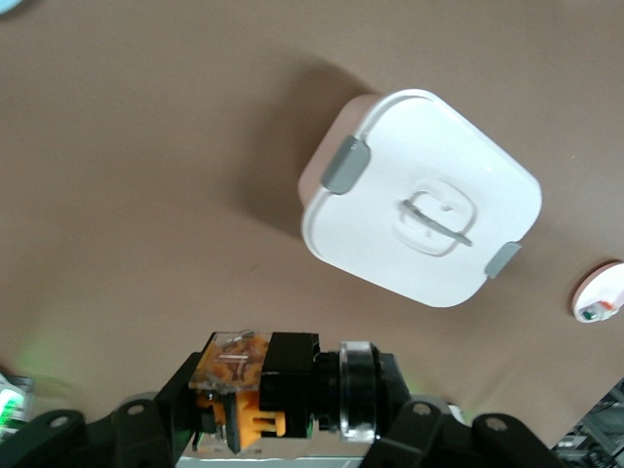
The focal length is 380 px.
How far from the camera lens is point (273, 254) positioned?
64.4 cm

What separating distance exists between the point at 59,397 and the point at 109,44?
59.5 cm

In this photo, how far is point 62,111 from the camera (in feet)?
1.51

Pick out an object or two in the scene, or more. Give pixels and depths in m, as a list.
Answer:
- orange switch [256, 387]: 0.122 m

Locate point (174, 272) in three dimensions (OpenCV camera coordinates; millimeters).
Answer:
(-228, 56, 609)

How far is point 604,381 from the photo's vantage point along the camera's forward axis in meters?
1.23

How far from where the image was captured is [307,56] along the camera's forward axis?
0.51m

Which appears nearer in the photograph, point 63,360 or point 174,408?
point 174,408

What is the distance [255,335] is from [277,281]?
52.7 centimetres

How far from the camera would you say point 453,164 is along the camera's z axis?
468mm

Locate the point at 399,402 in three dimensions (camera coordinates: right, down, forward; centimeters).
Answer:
(2.6, 5.2, 11.8)

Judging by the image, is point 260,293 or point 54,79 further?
point 260,293

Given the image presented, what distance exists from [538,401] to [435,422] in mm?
1342

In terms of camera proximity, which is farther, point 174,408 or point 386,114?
point 386,114

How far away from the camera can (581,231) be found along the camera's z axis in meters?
0.84

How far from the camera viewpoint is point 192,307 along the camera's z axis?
2.136ft

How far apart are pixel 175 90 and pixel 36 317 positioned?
414 millimetres

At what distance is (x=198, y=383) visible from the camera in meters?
0.13
